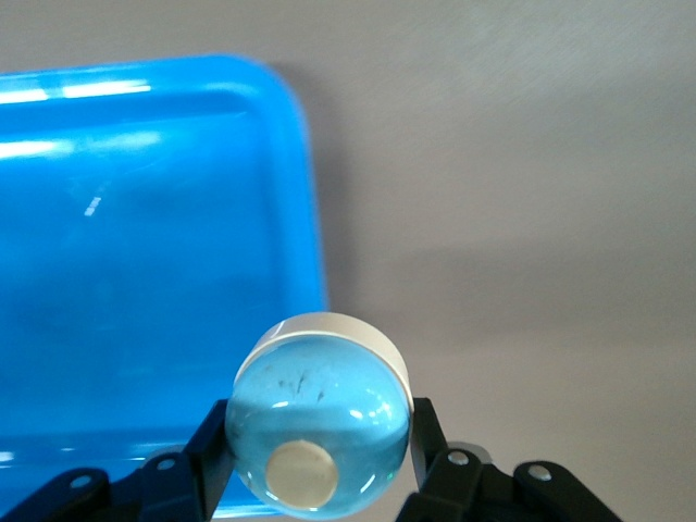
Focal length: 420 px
Q: Tell me which of the surface at (409, 321) and the surface at (100, 479) sits nearer to the lens.
A: The surface at (100, 479)
